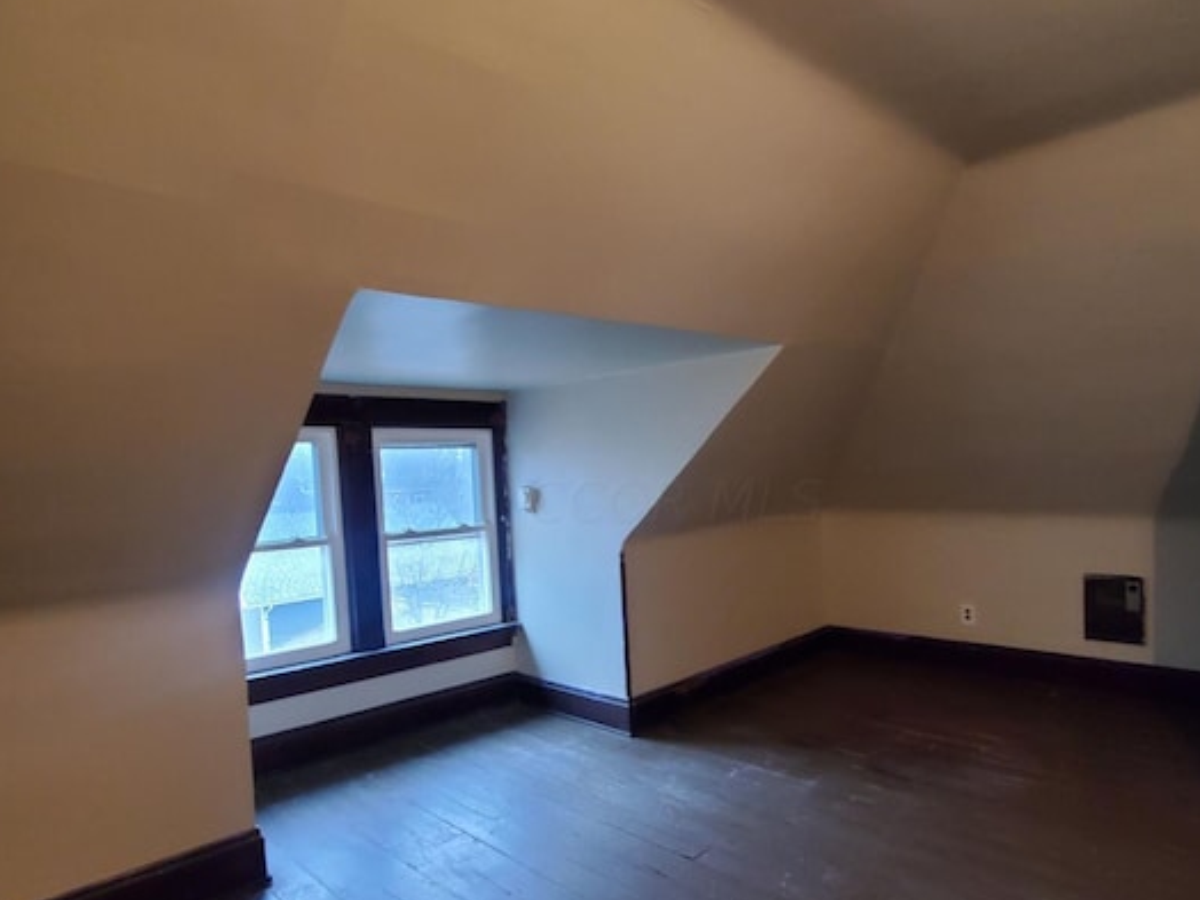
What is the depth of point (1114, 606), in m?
3.986
